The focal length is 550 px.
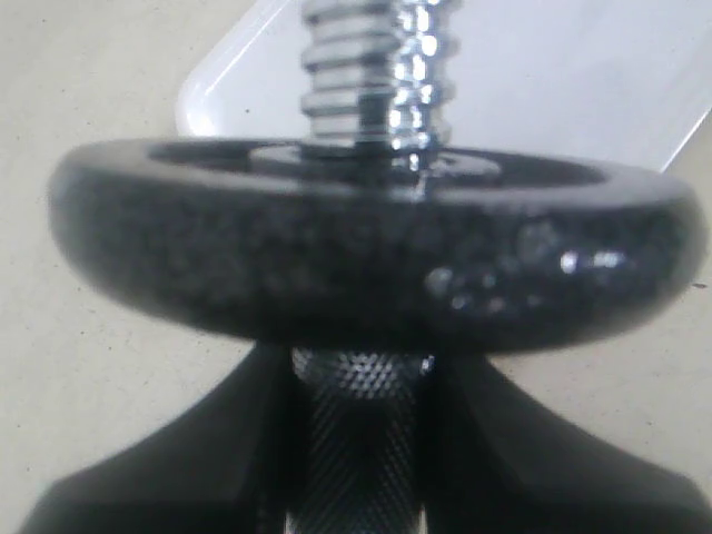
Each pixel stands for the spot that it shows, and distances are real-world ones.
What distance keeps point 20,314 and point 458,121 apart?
0.238 m

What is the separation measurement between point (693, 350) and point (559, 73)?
0.434ft

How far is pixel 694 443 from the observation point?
0.638 feet

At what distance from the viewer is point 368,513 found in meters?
0.090

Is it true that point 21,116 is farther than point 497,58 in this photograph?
Yes

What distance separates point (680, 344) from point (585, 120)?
4.00 inches

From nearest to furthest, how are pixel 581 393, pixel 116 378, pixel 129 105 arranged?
pixel 581 393, pixel 116 378, pixel 129 105

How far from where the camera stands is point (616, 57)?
0.827ft

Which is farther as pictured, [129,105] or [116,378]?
[129,105]

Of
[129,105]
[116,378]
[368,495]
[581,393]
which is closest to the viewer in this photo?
[368,495]

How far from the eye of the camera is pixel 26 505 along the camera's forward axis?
24.2cm

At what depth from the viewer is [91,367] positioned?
260 mm

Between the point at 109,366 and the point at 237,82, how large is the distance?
15.6 cm

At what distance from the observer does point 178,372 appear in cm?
24.9

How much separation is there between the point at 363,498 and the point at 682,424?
0.160 metres

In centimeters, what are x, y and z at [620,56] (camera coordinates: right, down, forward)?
(12.1, -8.5, 25.2)

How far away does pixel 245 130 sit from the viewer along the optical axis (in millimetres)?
280

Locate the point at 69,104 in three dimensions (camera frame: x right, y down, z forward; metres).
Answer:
(-0.167, -0.081, 0.326)

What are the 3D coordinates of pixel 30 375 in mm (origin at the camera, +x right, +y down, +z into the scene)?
(-155, 64, 265)

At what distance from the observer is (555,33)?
0.863 feet

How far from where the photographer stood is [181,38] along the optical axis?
0.323 meters

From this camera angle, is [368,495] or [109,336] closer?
[368,495]

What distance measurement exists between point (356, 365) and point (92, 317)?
22.1cm
